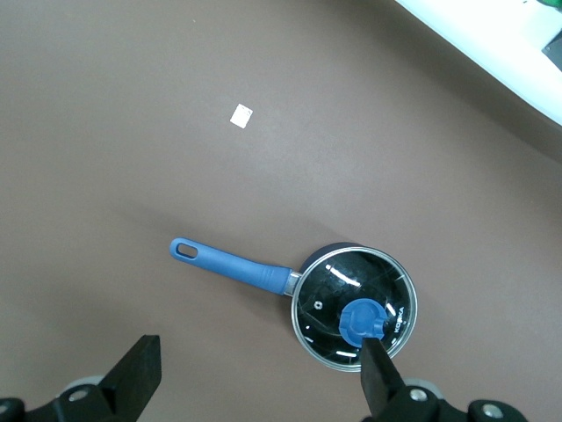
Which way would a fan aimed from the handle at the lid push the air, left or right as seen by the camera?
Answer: right
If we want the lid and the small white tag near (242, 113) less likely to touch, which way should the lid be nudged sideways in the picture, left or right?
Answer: right
